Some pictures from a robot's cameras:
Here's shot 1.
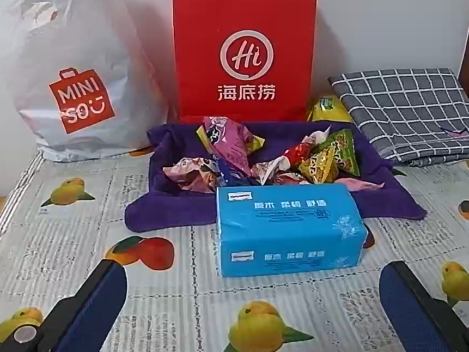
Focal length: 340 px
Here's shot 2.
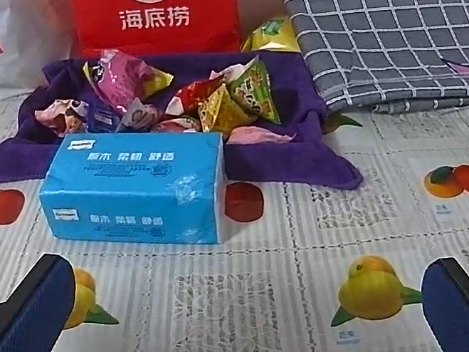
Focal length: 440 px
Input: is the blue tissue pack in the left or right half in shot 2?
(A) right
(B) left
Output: (B)
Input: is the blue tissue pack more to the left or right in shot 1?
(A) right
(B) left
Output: (A)
